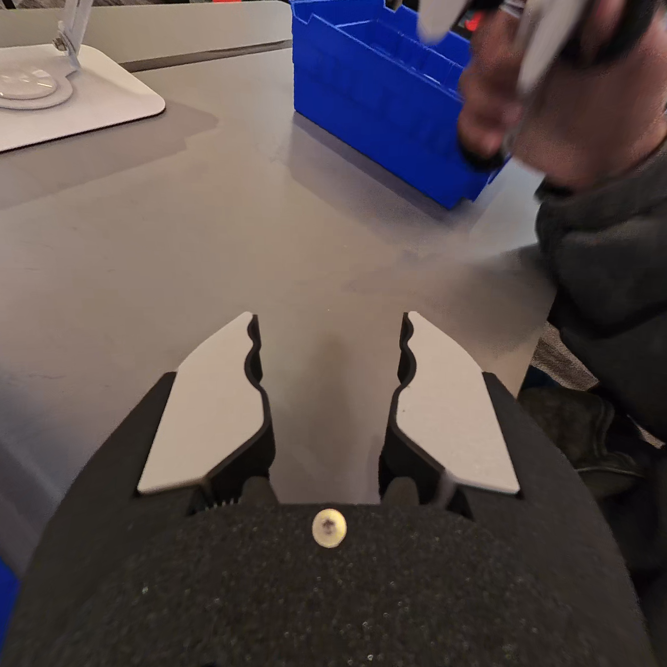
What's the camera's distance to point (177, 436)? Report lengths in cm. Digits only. 6.9
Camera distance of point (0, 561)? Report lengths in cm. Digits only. 13.3
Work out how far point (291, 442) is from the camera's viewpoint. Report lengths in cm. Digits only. 18.9
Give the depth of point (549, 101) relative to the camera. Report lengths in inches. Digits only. 7.7
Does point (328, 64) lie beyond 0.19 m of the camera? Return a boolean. True
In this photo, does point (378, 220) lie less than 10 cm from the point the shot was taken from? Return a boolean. False
